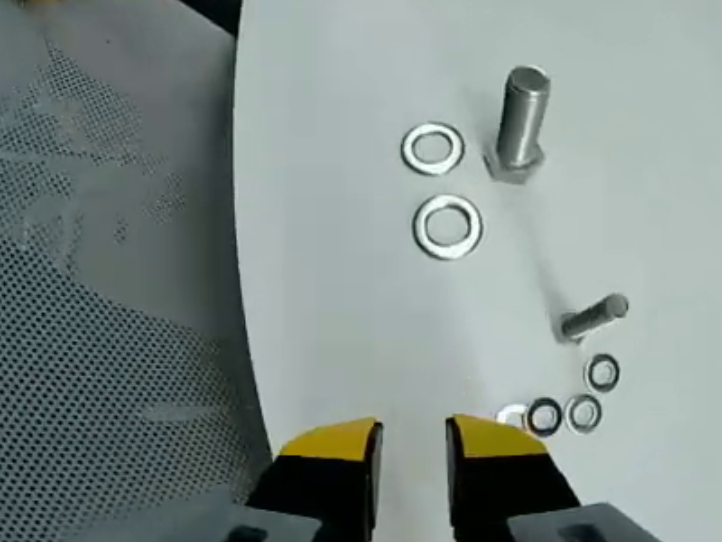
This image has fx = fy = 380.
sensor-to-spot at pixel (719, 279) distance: 14.6 centimeters
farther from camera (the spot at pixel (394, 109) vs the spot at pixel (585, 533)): The spot at pixel (394, 109)
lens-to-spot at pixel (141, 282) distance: 22.1 centimeters
